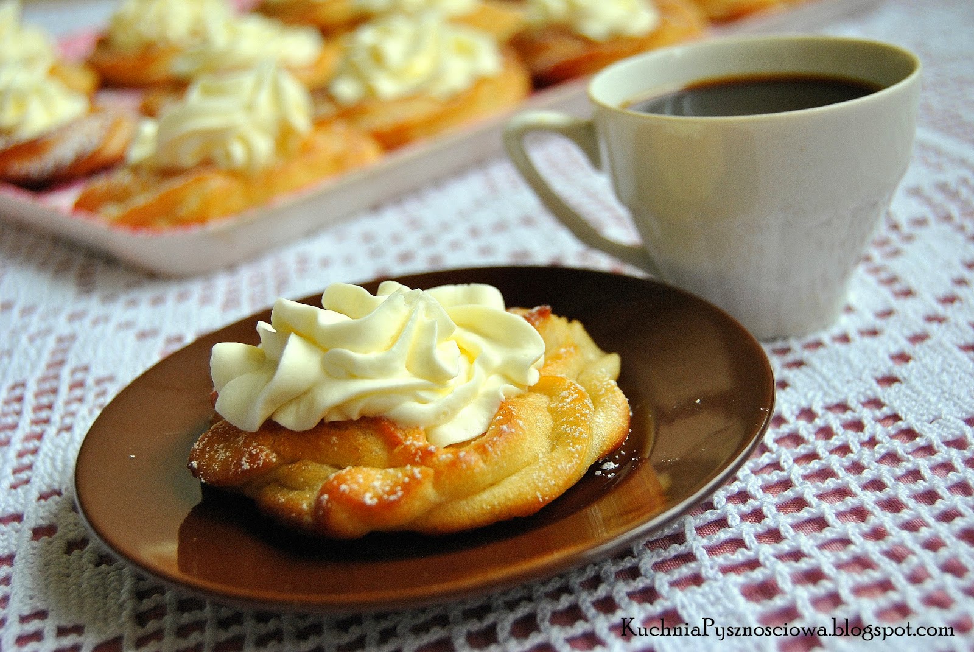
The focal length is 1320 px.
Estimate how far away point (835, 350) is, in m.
0.361
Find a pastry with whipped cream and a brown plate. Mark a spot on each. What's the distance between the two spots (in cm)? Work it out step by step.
Pastry with whipped cream: at (410, 410), depth ≈ 29.3 cm
Brown plate: at (582, 525), depth ≈ 27.0 cm
Offset in the image plane ≈ 4.3 cm
Depth offset = 29.3 - 27.0 = 2.3 cm
Straight-line distance = sqrt(offset in the image plane^2 + depth offset^2) = sqrt(4.3^2 + 2.3^2) = 4.9 cm
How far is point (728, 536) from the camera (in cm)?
29.3
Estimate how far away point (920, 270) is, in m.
0.398
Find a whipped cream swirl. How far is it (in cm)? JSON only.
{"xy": [383, 360], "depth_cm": 29.4}
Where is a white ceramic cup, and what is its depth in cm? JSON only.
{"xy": [744, 173], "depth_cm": 34.2}
